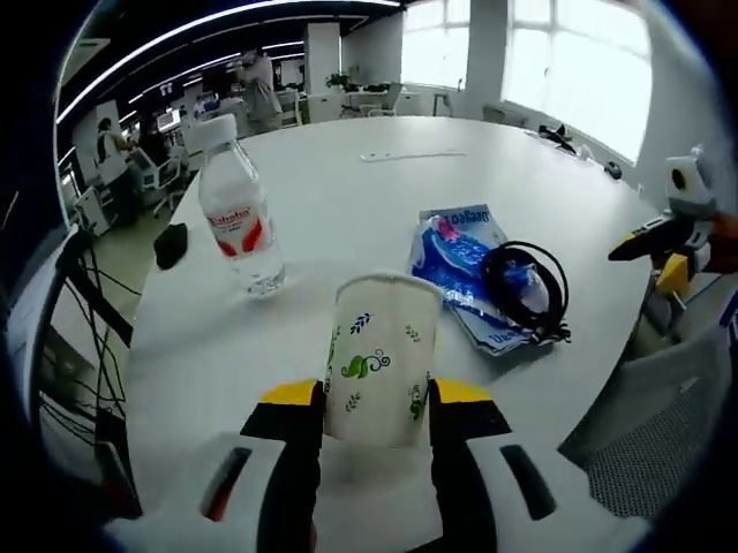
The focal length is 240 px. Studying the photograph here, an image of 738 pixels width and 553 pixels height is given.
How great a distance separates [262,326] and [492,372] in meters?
0.215

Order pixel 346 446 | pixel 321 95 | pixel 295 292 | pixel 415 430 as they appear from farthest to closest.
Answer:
pixel 321 95
pixel 295 292
pixel 346 446
pixel 415 430

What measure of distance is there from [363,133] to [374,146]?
18.2cm

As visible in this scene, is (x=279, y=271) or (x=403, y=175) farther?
(x=403, y=175)

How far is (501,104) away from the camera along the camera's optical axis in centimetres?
217.4

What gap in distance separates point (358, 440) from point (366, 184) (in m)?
0.400

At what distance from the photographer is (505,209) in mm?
375

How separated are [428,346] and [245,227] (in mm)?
157

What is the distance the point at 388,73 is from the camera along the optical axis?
3781 mm

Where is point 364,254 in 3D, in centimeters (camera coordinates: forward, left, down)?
(28.2, 1.3, -2.4)

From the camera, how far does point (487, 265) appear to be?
0.736 ft

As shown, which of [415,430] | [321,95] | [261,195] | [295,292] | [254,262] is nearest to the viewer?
[415,430]

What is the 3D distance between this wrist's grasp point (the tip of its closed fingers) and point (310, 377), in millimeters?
82

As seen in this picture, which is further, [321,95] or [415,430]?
[321,95]

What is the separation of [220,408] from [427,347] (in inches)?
7.03

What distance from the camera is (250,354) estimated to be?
0.623ft

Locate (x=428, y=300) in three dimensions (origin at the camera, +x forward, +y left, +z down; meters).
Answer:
(0.114, -0.025, 0.012)

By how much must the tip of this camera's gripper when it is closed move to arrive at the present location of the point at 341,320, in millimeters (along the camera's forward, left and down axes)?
(-11, 14, -28)

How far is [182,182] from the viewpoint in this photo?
201.8 cm

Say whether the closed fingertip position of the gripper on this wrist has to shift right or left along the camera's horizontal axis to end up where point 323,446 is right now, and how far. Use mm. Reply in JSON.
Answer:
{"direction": "left", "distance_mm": 36}

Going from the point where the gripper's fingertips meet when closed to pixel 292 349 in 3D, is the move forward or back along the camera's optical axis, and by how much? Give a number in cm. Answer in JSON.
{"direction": "forward", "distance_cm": 7.2}

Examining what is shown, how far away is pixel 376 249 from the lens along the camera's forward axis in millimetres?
289

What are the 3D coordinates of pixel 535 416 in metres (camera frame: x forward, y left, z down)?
(0.147, -0.136, 0.121)

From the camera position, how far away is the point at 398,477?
0.125m

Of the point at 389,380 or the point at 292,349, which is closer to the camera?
the point at 389,380

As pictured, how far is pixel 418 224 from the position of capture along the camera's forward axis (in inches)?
12.87

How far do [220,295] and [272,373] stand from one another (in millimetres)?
120
